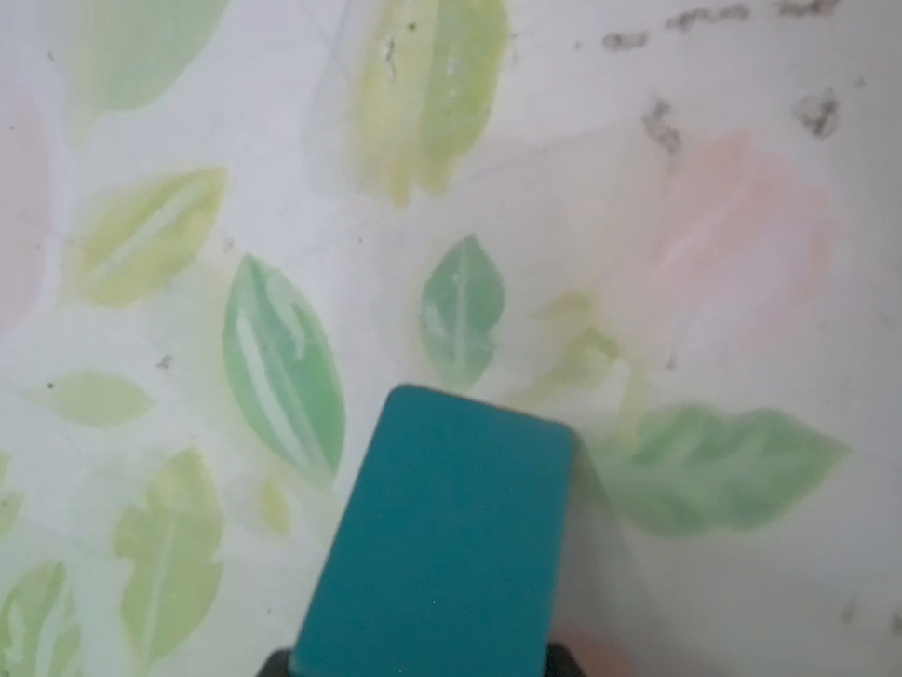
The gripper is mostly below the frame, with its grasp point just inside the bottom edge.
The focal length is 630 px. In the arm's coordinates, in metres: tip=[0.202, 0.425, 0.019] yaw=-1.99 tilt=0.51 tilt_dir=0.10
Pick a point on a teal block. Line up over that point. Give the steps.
Teal block: pixel (448, 553)
Going straight down, the gripper lands at: (421, 674)
Offset right in the image ~ 0.005 m
Offset up in the image ~ 0.021 m
Image right, in the arm's axes = (cos(yaw), sin(yaw)) = (cos(-1.99), sin(-1.99)) = (-0.407, -0.913)
Image up, in the arm's axes = (-sin(yaw), cos(yaw)) = (0.913, -0.407)
Move = offset right * image right + offset up * image up = 0.005 * (-0.407, -0.913) + 0.021 * (0.913, -0.407) = (0.017, -0.013) m
Goal = tip + move = (0.202, 0.425) + (0.017, -0.013) = (0.219, 0.412) m
Length of the move = sqrt(0.017**2 + (-0.013)**2) = 0.021 m
Already lined up (within 0.02 m)? 0.021 >= 0.02, so no
